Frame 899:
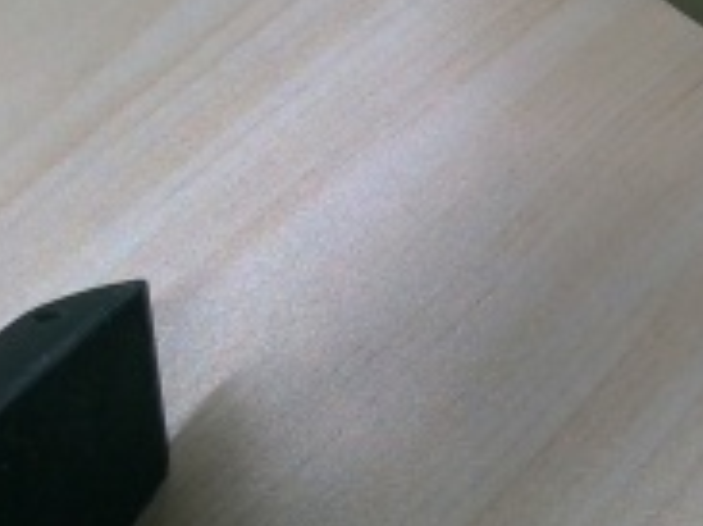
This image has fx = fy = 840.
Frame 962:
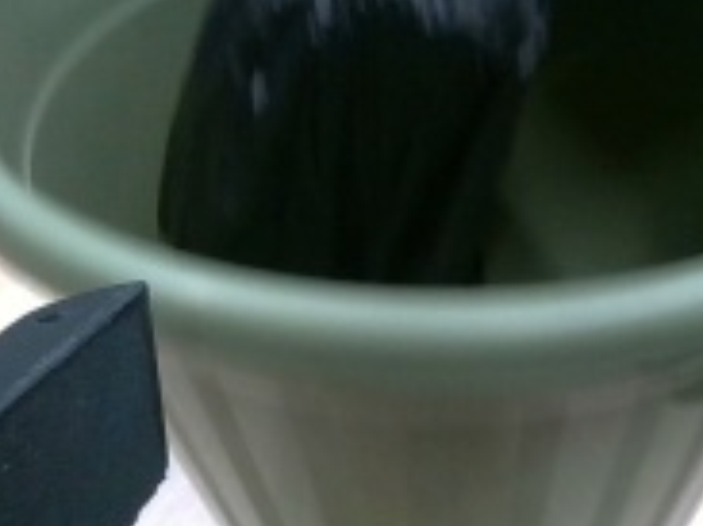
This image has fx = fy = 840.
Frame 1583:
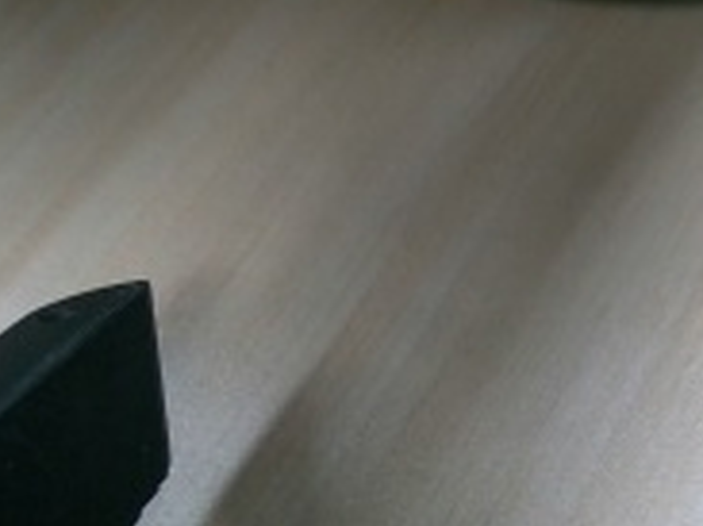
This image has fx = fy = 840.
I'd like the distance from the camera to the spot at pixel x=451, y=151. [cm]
12.3
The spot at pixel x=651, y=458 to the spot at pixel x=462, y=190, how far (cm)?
4.6
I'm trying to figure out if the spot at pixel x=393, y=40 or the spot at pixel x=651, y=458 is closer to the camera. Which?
spot at pixel x=651, y=458
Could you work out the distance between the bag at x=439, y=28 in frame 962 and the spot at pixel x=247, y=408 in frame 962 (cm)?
7.8
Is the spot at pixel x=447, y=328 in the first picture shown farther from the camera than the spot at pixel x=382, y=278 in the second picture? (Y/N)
N
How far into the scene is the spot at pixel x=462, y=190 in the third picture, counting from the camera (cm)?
12.1
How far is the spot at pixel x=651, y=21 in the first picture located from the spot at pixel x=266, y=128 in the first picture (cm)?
6.0
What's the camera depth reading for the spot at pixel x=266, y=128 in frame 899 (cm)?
12.2
